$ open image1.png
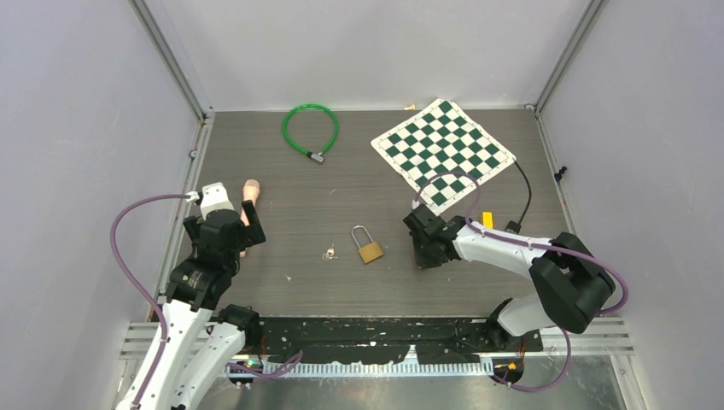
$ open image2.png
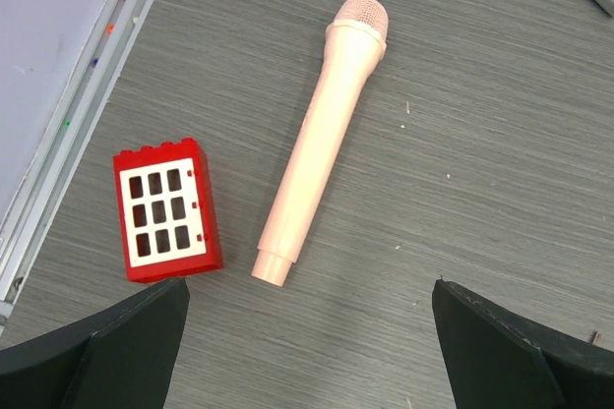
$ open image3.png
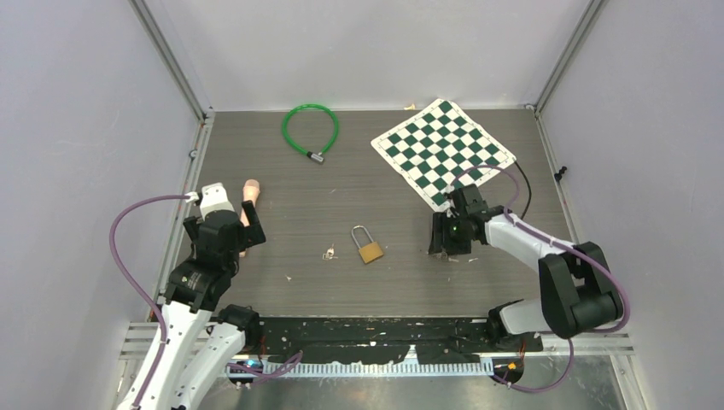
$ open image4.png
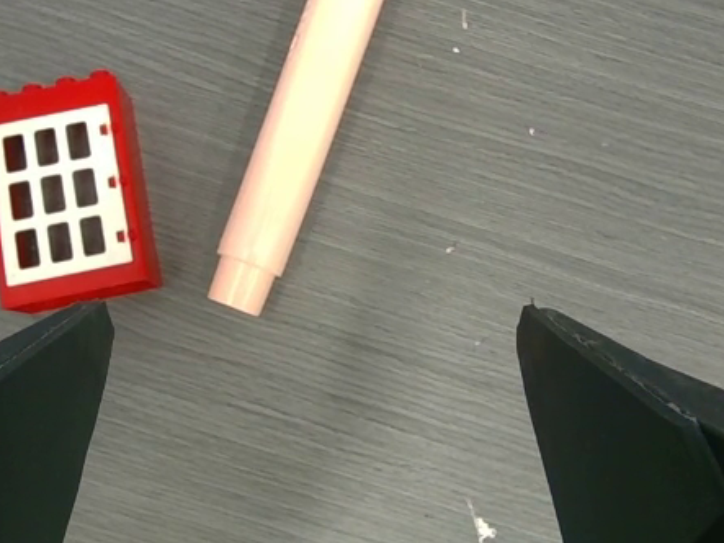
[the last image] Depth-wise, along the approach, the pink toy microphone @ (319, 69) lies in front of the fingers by 180 mm.
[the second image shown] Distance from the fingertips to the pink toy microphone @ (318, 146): 188 mm.
